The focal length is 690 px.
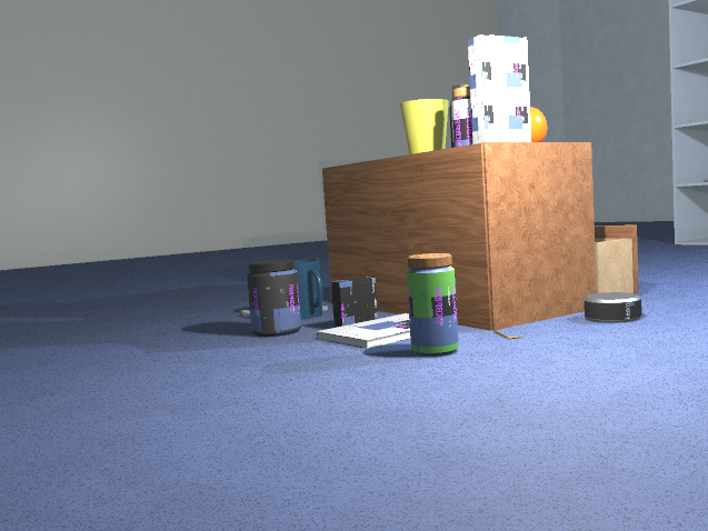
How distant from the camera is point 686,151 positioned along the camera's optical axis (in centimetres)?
225.8

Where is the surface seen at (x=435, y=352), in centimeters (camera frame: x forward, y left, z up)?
(86.7, -10.3, -11.1)

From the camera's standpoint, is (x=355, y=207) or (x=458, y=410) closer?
(x=458, y=410)

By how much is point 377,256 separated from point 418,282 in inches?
15.83

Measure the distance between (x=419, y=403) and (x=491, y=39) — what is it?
620 mm

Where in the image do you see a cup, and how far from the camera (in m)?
[425, 124], 1.233 m

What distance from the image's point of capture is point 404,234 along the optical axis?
1.184 meters

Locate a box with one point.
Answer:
(354,301)

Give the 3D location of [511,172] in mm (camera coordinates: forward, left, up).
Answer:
(1019, -237, 139)

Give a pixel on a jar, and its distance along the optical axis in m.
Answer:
(432, 304), 0.862 m

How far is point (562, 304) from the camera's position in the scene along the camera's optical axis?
1088 mm

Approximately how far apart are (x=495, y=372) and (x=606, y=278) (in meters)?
0.490

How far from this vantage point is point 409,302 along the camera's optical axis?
0.885 m

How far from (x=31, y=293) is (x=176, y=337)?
112.4 cm

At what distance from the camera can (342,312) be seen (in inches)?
43.16

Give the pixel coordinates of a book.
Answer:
(369, 332)

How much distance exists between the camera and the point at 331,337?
3.360ft

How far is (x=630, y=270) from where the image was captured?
1196 millimetres

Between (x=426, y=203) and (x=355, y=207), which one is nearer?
(x=426, y=203)

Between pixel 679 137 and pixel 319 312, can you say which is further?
pixel 679 137

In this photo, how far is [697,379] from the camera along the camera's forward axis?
26.68 inches
